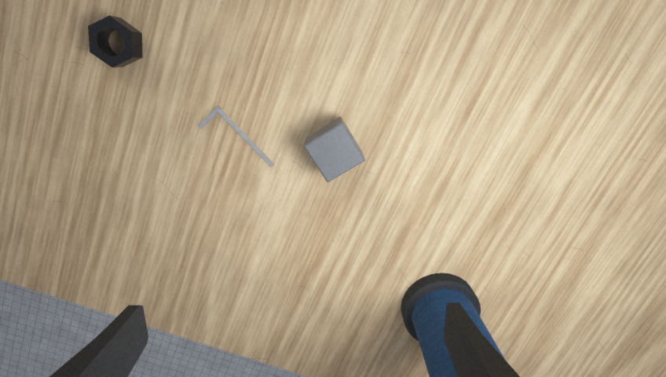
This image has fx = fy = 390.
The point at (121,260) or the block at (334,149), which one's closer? block at (334,149)
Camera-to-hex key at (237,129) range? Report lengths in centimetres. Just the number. 39.4
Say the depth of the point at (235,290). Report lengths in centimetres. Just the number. 45.8
